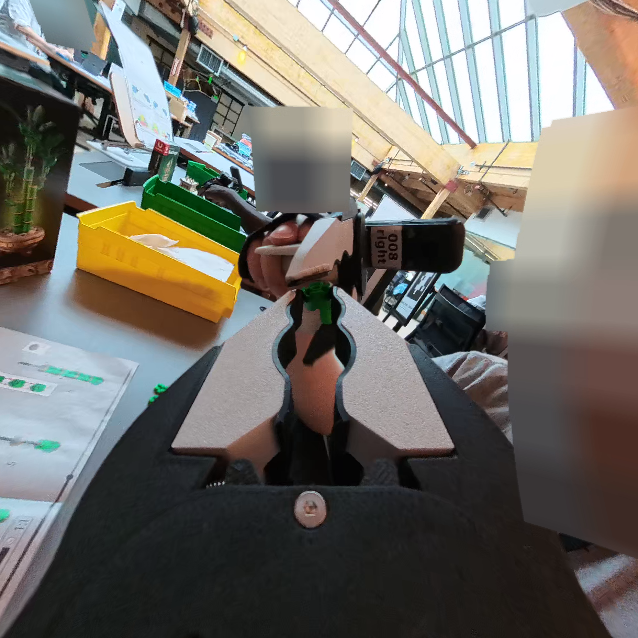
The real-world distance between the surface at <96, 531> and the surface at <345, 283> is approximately 8 in.
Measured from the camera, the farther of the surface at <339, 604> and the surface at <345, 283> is the surface at <345, 283>.
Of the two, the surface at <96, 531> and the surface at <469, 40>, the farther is the surface at <469, 40>.
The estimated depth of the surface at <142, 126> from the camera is 44 in.
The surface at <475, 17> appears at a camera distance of 172 in.
